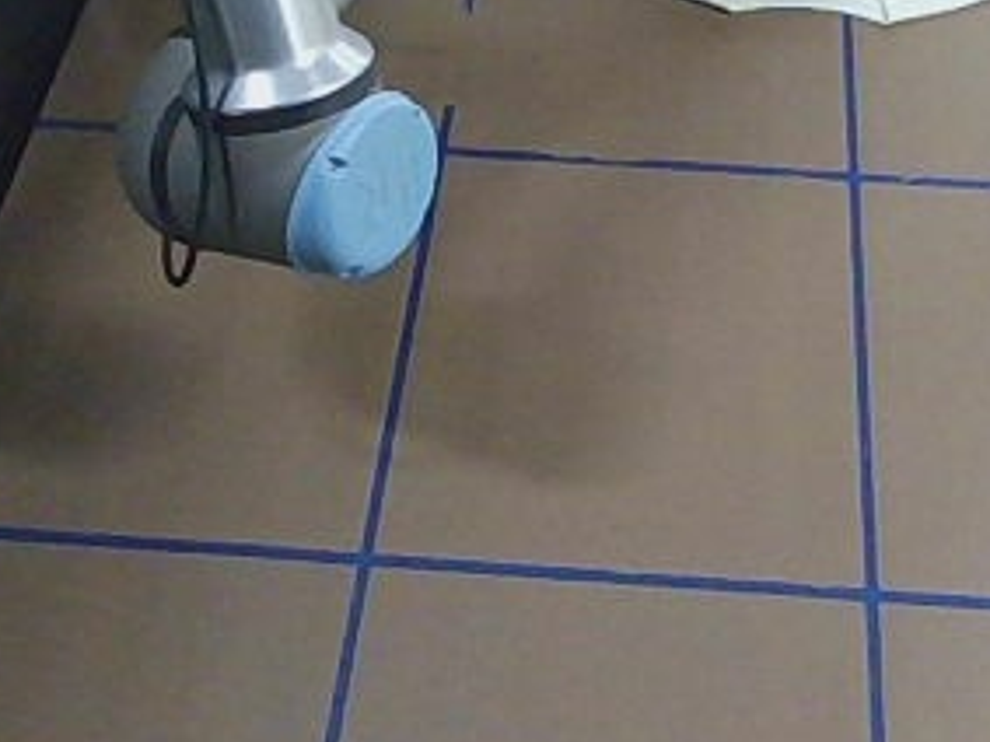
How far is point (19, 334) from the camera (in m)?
1.131
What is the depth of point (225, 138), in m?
0.754
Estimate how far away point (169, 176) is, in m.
0.803
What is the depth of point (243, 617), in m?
0.996
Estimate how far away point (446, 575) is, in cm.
101.4
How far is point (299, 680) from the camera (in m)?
0.970
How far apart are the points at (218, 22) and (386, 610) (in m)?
0.498
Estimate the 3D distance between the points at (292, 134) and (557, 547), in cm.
44.3
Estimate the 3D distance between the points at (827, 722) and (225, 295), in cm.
62.2
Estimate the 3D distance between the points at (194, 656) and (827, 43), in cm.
81.9
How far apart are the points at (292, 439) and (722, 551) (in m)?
0.367
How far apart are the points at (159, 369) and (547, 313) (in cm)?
33.9
